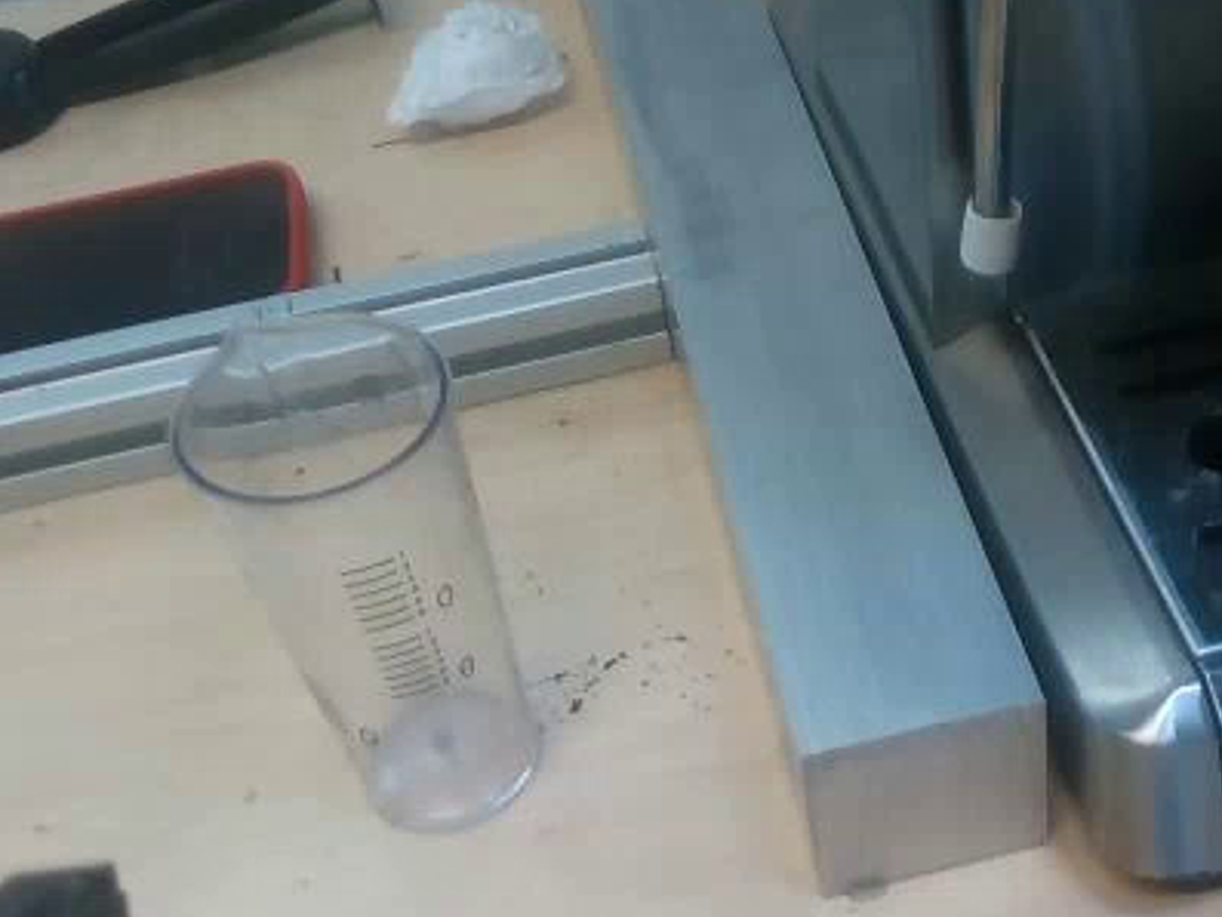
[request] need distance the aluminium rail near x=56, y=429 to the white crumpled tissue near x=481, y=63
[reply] 189 millimetres
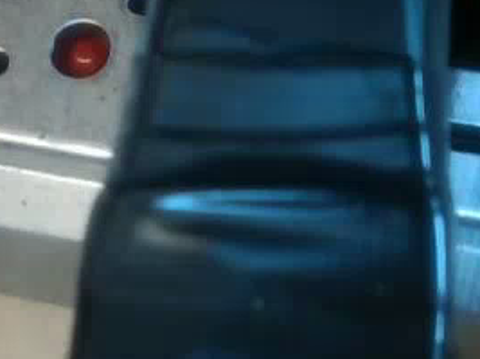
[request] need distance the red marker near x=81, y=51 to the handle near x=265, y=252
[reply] 127 millimetres
